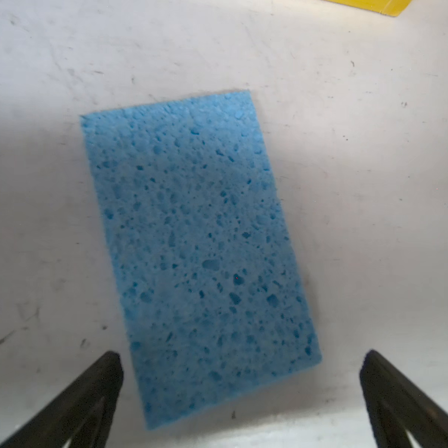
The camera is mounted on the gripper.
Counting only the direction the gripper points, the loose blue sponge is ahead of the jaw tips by 27 mm.
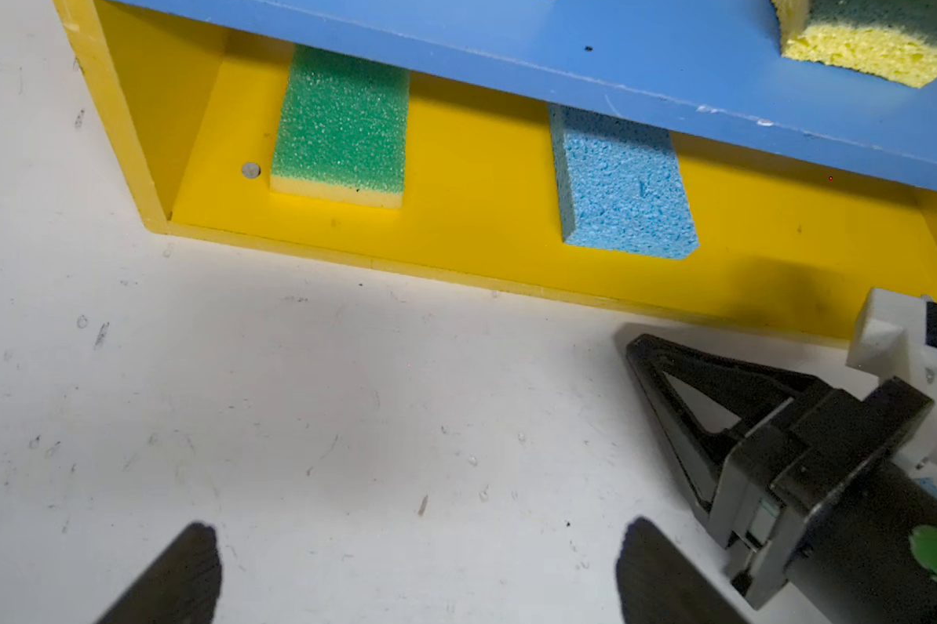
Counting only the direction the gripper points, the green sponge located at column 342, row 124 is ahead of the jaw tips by 212 mm.
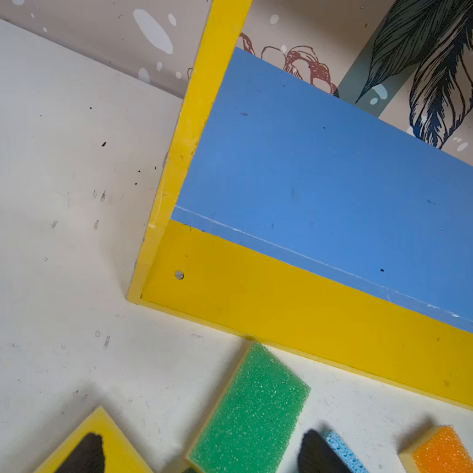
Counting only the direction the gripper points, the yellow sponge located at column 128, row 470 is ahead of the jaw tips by 70 mm.
